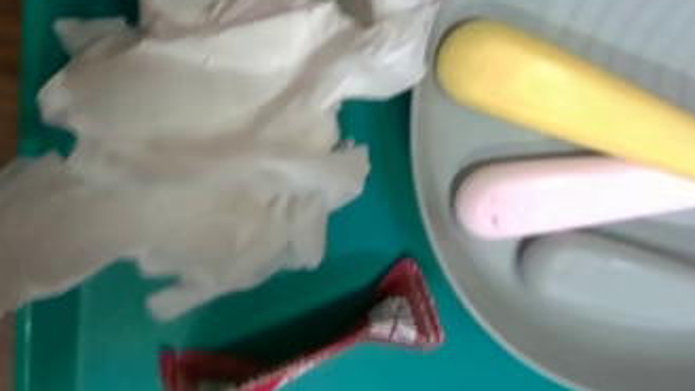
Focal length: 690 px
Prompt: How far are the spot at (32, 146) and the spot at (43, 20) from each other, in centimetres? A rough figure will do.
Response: 3 centimetres

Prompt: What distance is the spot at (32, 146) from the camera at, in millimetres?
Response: 168 millimetres

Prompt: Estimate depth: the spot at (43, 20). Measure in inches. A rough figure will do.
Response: 6 inches

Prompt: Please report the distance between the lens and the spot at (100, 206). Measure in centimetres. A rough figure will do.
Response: 14 centimetres

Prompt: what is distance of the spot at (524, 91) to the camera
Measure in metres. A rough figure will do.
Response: 0.18 metres

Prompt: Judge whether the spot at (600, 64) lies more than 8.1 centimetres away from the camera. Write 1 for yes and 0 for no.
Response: 1

